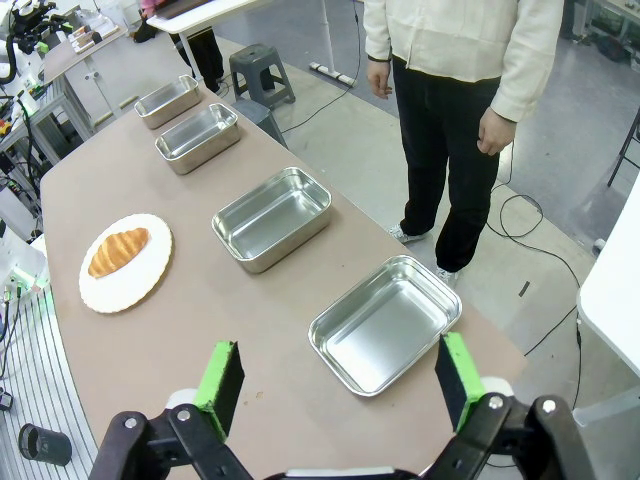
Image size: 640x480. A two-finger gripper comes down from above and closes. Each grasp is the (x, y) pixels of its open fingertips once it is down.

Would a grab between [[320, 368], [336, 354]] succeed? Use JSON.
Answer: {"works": true}

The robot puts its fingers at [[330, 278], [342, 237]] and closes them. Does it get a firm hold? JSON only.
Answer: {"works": false, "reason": "misses"}

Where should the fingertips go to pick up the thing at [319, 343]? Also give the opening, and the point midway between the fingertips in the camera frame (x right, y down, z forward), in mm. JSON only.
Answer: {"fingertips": [[405, 346], [434, 368]], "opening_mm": 49, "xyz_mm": [131, 145, 449]}

